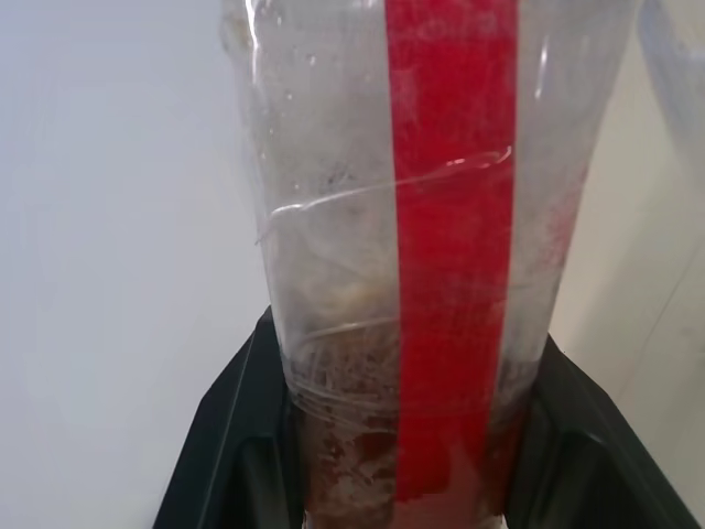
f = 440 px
**Question:** Taking depth into account, what's the distance between pixel <624, 440> and pixel <533, 425>?
**Answer:** 1.2 cm.

**Question:** How far apart, point to point, are pixel <277, 366> and pixel <292, 466>?
**Answer:** 1.5 cm.

**Question:** Looking at this photo, what's the depth of pixel <524, 439>?
**Answer:** 6.5 cm.

**Question:** Check whether the distance from the camera to pixel <624, 440> exceeds 4 cm.
**Answer:** Yes.

**Question:** Check whether the distance from the camera to pixel <540, 493> exceeds 10 cm.
**Answer:** No.

